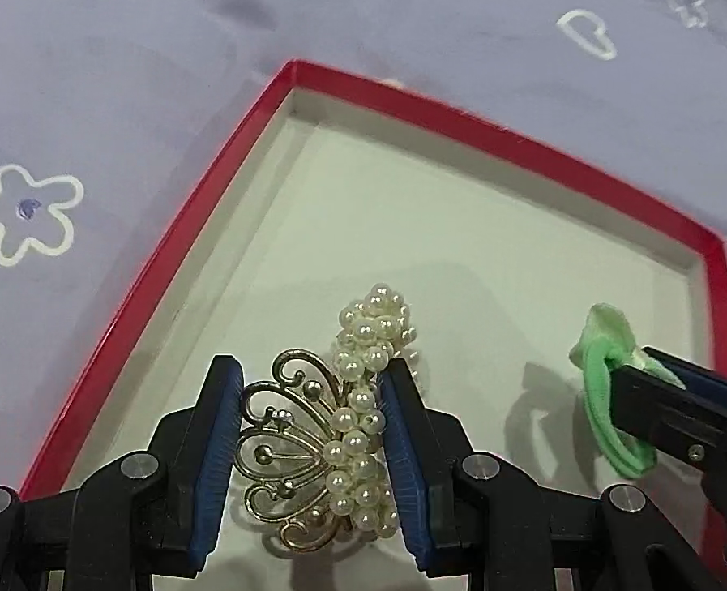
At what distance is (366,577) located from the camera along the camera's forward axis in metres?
0.128

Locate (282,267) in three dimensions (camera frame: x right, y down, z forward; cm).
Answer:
(-2.7, -0.9, 16.5)

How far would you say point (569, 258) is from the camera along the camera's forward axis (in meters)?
0.194

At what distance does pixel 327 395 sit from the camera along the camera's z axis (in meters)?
0.128

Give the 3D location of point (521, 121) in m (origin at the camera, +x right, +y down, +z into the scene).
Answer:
(0.072, -0.076, 0.206)

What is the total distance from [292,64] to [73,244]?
10.6 cm

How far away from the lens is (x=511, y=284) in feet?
0.599

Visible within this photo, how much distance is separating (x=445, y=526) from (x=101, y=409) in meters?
0.097

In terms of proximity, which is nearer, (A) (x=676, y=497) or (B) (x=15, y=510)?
(B) (x=15, y=510)

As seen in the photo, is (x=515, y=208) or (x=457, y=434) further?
(x=515, y=208)

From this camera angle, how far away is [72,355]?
0.128m

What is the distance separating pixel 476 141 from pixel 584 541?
0.158 metres

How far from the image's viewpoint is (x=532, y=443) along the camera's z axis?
15.7 cm

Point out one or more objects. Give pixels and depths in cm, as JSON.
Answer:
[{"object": "red-rimmed box", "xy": [203, 232], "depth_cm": 15.9}, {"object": "gold filigree charm", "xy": [324, 443], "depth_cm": 12.2}]

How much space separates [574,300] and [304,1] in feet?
0.567

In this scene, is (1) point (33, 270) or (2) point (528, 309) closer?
(1) point (33, 270)

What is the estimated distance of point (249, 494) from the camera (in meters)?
0.118

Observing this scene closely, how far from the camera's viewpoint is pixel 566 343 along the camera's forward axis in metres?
0.177
